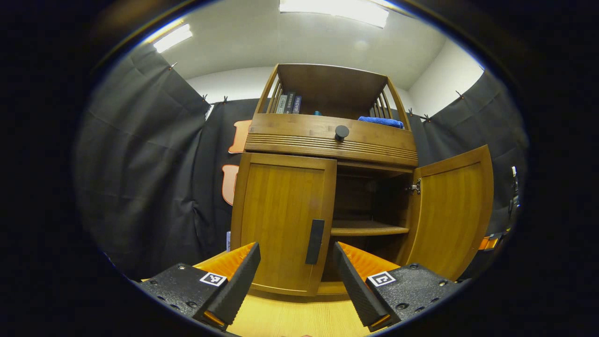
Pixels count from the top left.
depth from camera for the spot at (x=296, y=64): The spot at (x=296, y=64) appears at a camera distance of 59.8cm.
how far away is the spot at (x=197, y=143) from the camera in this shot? Seen from the camera, the spot at (x=197, y=143) lies at a depth of 100.8cm.
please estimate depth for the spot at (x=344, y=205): The photo places the spot at (x=344, y=205) at a depth of 71.4cm.
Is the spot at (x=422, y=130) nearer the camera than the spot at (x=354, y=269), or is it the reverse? Of the spot at (x=422, y=130) and the spot at (x=354, y=269), nearest the camera position is the spot at (x=354, y=269).
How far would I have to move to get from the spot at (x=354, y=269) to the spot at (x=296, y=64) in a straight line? Straight-line distance, the spot at (x=354, y=269) to the spot at (x=296, y=64): 88.6cm.
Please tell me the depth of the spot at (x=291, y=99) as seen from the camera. The spot at (x=291, y=99) sits 69.0cm from the camera.
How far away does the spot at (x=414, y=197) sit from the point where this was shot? From where the picture was taken, the spot at (x=414, y=197) is about 35.9cm away.
